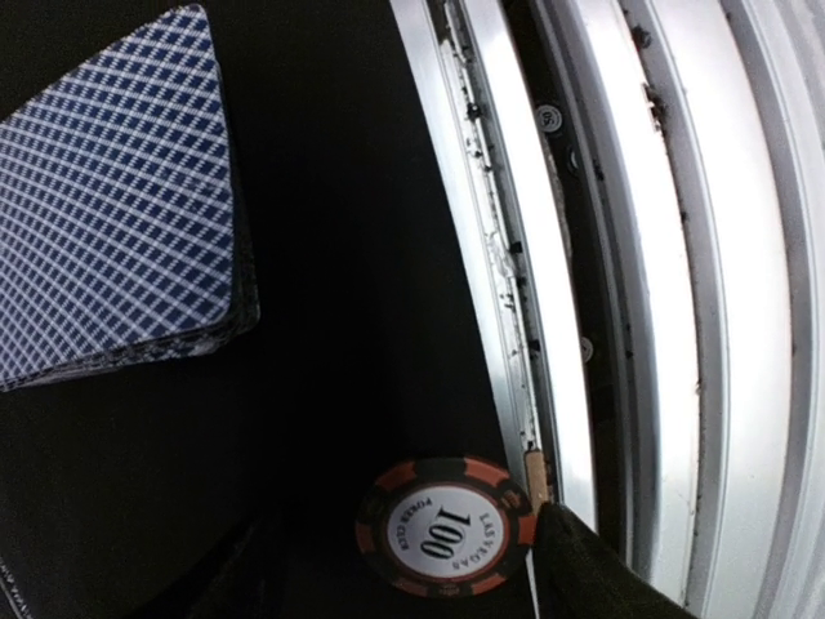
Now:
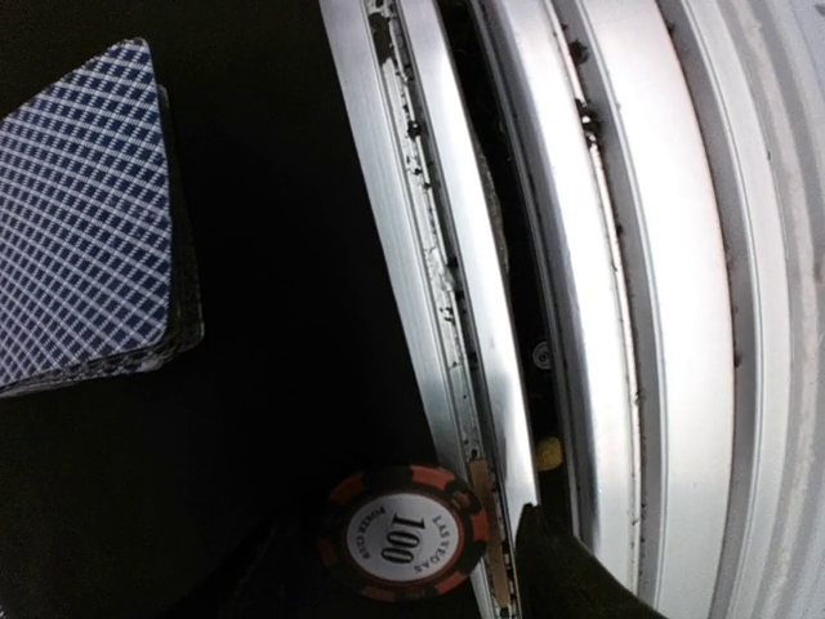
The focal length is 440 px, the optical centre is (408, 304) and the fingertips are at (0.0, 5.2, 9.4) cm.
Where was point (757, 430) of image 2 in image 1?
[811, 421]
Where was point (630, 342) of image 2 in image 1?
[694, 330]
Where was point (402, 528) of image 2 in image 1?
[447, 523]
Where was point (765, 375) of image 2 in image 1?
[820, 365]
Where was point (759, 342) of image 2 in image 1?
[815, 329]
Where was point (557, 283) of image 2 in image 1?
[625, 268]
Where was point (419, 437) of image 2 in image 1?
[477, 428]
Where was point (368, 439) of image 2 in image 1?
[423, 429]
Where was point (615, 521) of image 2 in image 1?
[674, 512]
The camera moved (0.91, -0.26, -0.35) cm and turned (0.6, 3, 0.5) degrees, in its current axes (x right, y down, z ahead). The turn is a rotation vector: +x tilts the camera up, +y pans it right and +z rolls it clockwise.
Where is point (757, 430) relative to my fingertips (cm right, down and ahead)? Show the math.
In image 1: (811, 421)
Lens distortion: too large to triangulate
Depth by eye ≈ 8.4 cm
Right of the camera ≈ 8.8 cm
Down from the camera ≈ 3.2 cm
From the fingertips = (right, down, depth) - fingertips = (8.8, 3.2, 8.4) - (0.0, 5.2, 9.4) = (8.8, -2.0, -1.0) cm
Between the fingers? no
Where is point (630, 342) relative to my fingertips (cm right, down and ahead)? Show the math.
In image 1: (694, 330)
Lens distortion: too large to triangulate
Depth by eye ≈ 8.5 cm
Right of the camera ≈ 4.7 cm
Down from the camera ≈ 0.8 cm
From the fingertips = (right, down, depth) - fingertips = (4.7, 0.8, 8.5) - (0.0, 5.2, 9.4) = (4.7, -4.4, -0.9) cm
Between the fingers? no
